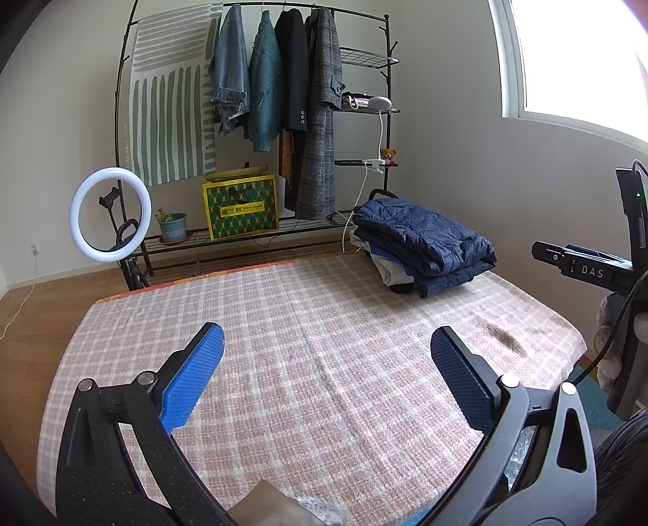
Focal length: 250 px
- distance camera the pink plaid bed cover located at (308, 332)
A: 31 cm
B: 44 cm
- B
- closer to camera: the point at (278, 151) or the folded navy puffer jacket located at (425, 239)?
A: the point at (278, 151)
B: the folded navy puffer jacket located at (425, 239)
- B
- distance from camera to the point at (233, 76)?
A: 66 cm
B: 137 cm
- A
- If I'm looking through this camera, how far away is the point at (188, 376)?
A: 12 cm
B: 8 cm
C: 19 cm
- B
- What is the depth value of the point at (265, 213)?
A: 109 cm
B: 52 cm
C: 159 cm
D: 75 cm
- A
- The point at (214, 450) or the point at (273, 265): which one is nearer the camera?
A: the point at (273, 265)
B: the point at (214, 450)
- B
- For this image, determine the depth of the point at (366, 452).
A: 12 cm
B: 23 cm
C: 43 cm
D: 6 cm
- B
